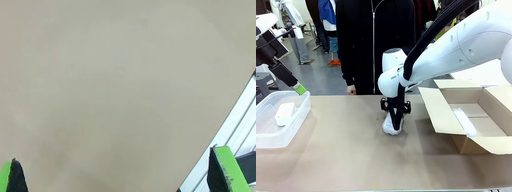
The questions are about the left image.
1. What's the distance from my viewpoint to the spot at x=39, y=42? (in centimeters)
~43.8 centimeters
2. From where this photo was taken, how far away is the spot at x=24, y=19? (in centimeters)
~43.3 centimeters
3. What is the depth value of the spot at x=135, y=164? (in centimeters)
~46.4 centimeters
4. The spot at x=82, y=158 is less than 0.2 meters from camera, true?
Nope
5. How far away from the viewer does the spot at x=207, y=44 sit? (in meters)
~0.470 meters
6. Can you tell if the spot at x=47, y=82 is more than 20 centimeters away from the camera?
Yep
